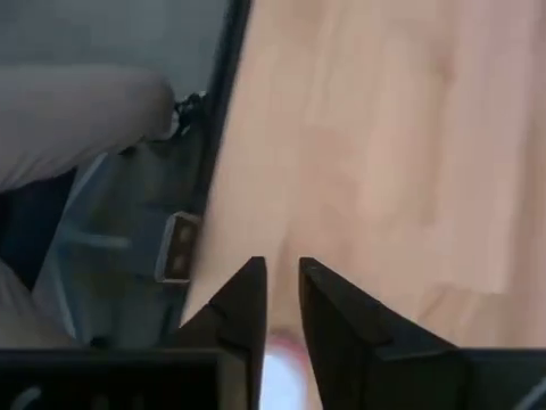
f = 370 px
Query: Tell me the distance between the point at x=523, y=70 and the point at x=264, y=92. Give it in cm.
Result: 16.7
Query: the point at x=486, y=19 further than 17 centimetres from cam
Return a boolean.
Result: true
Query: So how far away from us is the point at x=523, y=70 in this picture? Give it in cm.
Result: 24.2
